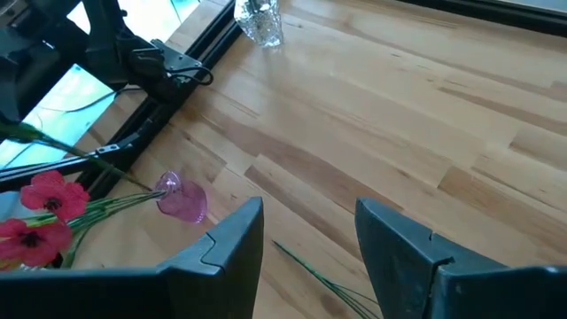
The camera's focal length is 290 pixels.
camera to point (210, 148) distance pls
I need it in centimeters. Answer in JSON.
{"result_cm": 51.2}
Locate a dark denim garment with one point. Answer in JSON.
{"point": null}
